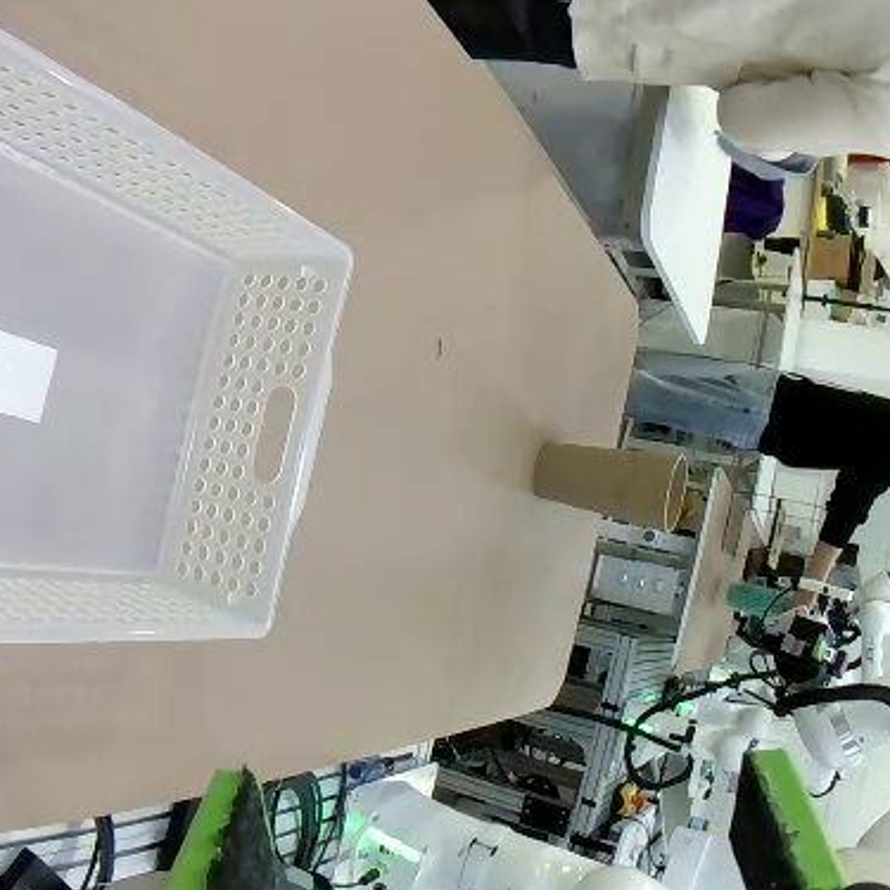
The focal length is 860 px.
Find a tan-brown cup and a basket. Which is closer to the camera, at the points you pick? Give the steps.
Tan-brown cup: pixel (623, 485), depth ≈ 92.3 cm
Basket: pixel (32, 385), depth ≈ 36.2 cm
Depths: 36.2 < 92.3
Closer: basket
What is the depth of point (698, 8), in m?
0.811
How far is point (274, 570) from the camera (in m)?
0.443
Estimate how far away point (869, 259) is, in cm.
330.2
